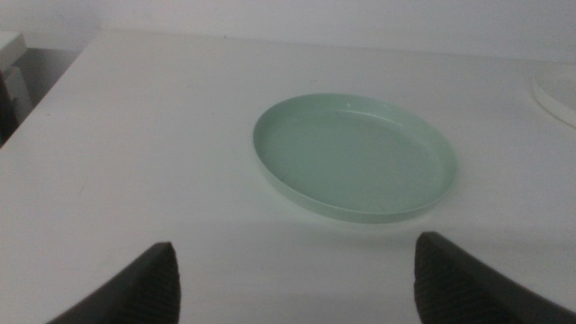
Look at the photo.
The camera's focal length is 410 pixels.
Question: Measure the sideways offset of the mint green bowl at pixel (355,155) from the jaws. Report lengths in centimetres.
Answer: It's 5.9 centimetres to the right.

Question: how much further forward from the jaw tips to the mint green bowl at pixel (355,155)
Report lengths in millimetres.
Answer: Roughly 258 millimetres ahead of the tips.

